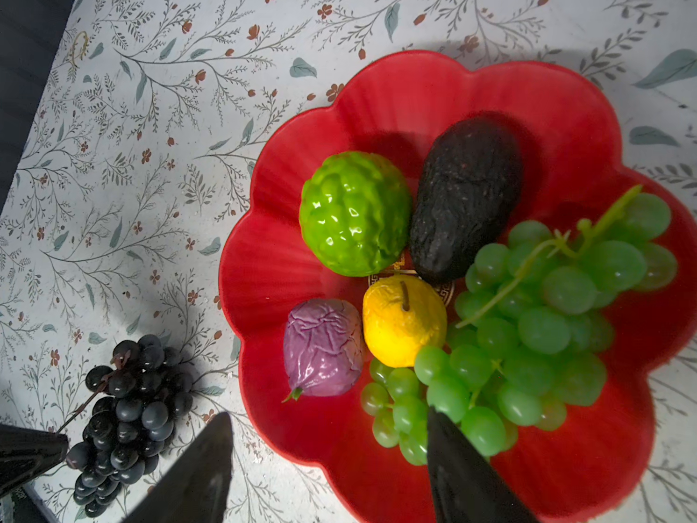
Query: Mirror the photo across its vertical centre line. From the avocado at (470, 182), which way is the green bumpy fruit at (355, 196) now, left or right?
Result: Right
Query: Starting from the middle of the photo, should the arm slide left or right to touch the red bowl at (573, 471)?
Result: Right
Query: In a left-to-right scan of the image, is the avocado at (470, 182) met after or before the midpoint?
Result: After
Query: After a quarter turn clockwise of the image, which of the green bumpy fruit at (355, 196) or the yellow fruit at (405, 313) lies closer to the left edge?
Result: The yellow fruit
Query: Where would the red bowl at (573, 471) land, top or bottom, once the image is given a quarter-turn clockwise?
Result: Bottom
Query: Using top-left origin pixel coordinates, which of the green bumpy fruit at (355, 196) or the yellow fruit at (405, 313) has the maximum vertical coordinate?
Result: The yellow fruit
